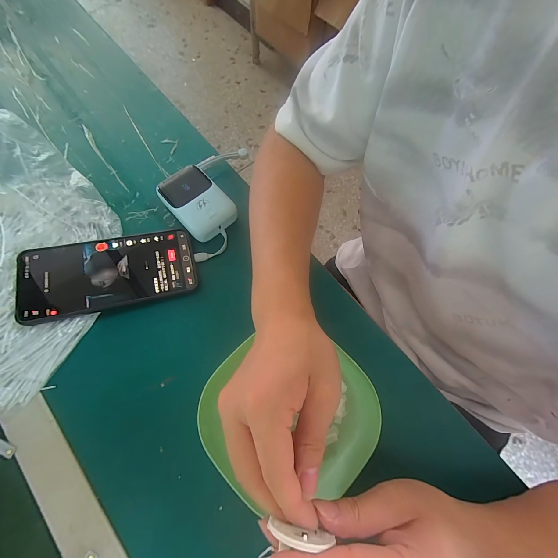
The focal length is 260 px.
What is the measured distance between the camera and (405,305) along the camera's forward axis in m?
0.330

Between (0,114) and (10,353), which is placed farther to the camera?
(0,114)

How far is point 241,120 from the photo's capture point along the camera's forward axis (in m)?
1.361

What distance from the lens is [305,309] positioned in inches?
7.74

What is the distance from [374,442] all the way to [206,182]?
31.5 cm

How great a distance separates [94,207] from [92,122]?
0.152m

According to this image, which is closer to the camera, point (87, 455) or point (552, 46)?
point (552, 46)

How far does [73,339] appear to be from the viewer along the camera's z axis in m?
0.255

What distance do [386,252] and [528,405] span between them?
25.6cm

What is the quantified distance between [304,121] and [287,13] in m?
1.252

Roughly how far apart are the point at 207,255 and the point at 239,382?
0.569ft

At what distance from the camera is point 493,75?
144 mm

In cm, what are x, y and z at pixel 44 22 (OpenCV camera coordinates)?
(-38.1, -41.8, 42.4)

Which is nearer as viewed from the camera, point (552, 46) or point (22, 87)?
point (552, 46)

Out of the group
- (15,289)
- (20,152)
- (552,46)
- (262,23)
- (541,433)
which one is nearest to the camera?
(552,46)

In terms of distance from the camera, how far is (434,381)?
34.2 cm

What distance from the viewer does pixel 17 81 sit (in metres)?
0.379

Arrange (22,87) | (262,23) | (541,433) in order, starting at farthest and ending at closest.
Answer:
(262,23) → (22,87) → (541,433)

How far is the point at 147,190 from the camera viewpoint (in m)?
0.326

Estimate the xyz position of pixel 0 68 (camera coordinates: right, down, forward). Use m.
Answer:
(-0.415, -0.314, 0.388)

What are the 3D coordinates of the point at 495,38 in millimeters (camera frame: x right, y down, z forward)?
(113, -125, 135)

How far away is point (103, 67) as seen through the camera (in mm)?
389

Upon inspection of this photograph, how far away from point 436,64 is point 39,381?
1.339ft
